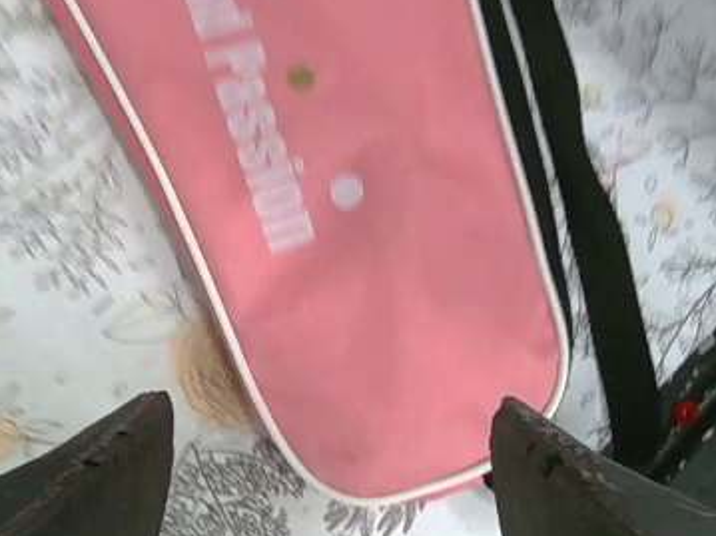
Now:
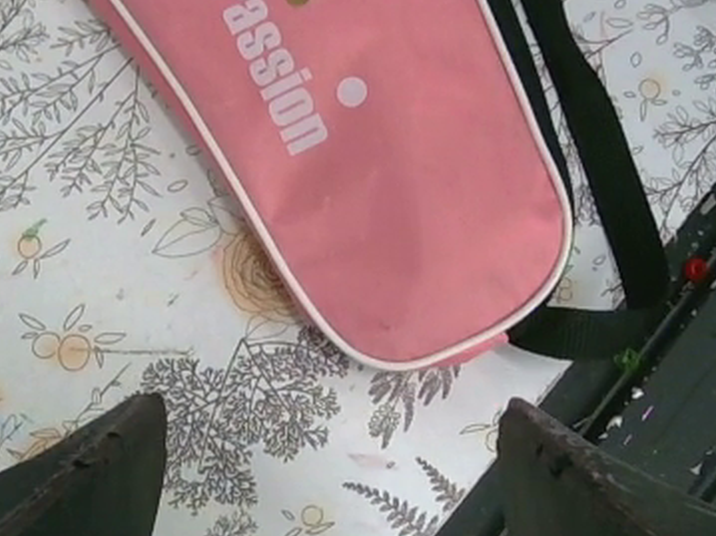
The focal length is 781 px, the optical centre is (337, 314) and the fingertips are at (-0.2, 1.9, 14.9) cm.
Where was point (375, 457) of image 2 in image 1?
out of view
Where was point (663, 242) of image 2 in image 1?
[657, 383]
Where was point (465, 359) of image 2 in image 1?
[434, 498]
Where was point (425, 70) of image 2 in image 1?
[430, 178]
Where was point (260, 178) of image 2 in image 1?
[233, 270]
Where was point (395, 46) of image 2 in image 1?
[400, 148]
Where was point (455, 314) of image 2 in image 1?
[430, 450]
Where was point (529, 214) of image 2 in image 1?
[523, 348]
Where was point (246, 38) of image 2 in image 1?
[237, 116]
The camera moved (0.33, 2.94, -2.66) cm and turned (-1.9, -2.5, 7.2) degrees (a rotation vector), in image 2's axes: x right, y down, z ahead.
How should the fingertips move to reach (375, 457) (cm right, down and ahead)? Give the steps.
Match in image 1: out of view, so can't triangulate
Depth by eye ≈ 28.2 cm
Right of the camera = (x − centre x) × depth / focal length = (375 − 337) × 28.2 / 781 = 1.4 cm
Down from the camera = (y − centre y) × depth / focal length = (457 − 314) × 28.2 / 781 = 5.2 cm
From the fingertips = (right, down, depth) − fingertips = (1.4, 5.2, 28.2) − (-0.2, 1.9, 14.9) = (1.6, 3.3, 13.3) cm
Is that point where the fingertips would close? no
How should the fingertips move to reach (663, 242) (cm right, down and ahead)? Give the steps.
Match in image 1: (657, 383)
Lens distortion: small
Corrected for the turn = (657, 383) rotated by (1.9, 2.5, -7.2) degrees = (702, 315)
Shift in y = 315 − 242 = 73 px
Pixels from centre = 315 − 314 = 1 px
Depth = (focal length × move down − pixels from centre × move ahead) / shift = (781 × 2.94 − 1 × (-2.66)) / 73 = (2296.14 − (-2.66)) / 73 = 2298.8 / 73 = 31.5 cm
Right of the camera = (x − centre x) × depth / focal length = (663 − 337) × 31.5 / 781 = 13.1 cm
Down from the camera = (y − centre y) × depth / focal length = (242 − 314) × 31.5 / 781 = -2.9 cm
From the fingertips = (right, down, depth) − fingertips = (13.1, -2.9, 31.5) − (-0.2, 1.9, 14.9) = (13.3, -4.8, 16.6) cm
Is that point where the fingertips would close? no
